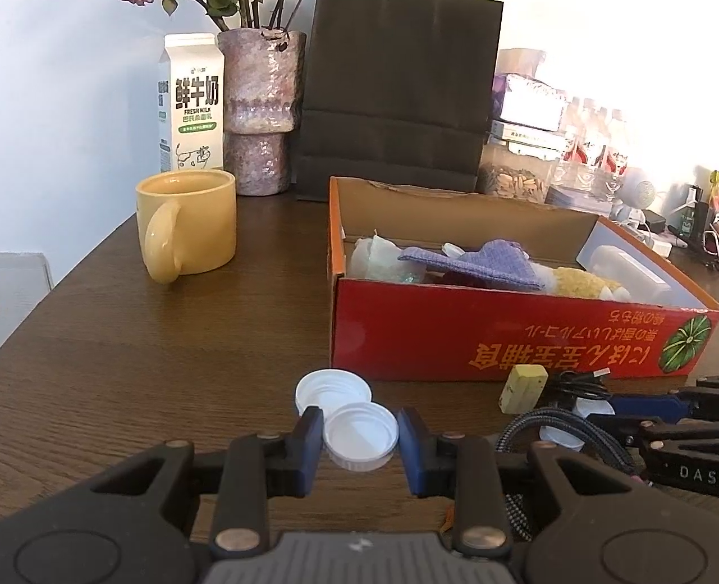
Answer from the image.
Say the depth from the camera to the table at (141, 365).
24.9 centimetres.
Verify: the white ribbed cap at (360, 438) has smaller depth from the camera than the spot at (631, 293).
Yes.
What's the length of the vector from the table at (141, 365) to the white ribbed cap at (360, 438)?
18.4 centimetres.
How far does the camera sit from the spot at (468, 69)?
50.3 centimetres.
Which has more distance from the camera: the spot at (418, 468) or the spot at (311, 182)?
The spot at (311, 182).
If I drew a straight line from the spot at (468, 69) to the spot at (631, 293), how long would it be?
36.9 centimetres.
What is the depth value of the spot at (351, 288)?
22.4 centimetres.
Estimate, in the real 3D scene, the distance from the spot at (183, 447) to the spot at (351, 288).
14.6 centimetres.
